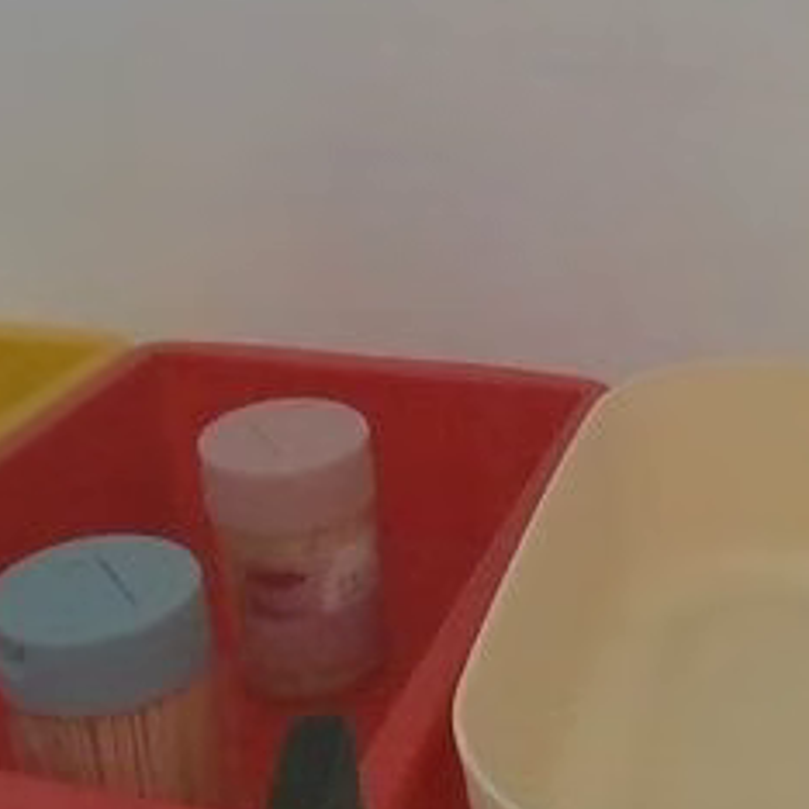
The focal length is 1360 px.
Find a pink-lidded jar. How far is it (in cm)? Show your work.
Location: (288, 471)
Opposite edges: (278, 403), (323, 693)
Span in the image = sqrt((323 - 278)^2 + (693 - 403)^2) = 293 px
Physical span: about 9.1 cm
Depth = focal length * physical span / span in the image = 1360 * 9.1 / 293 = 42.2 cm
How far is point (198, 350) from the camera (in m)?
0.50
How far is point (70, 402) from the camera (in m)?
0.45
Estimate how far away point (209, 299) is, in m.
0.57
